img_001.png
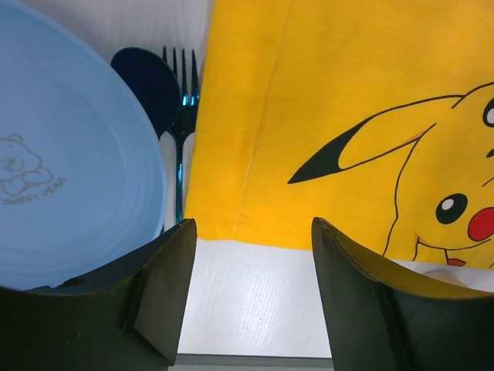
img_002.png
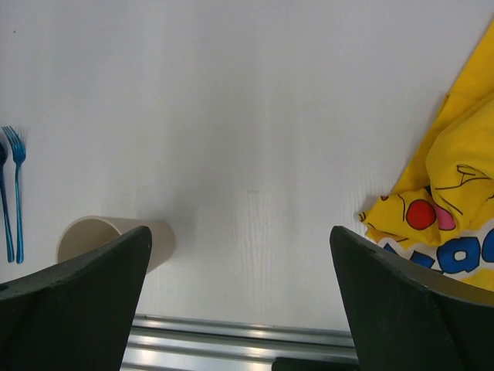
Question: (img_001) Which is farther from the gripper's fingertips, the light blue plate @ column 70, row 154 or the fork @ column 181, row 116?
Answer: The light blue plate

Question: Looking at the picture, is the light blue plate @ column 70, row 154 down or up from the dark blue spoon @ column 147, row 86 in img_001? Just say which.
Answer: Down

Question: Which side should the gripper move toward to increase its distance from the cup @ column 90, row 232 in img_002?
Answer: Right

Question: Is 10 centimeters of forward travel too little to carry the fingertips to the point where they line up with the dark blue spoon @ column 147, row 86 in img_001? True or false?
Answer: False

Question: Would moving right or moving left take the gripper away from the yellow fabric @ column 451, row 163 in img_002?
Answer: Left

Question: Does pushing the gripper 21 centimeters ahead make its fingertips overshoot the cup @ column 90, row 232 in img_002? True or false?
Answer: True

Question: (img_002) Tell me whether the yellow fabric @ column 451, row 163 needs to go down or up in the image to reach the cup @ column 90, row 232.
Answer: Down

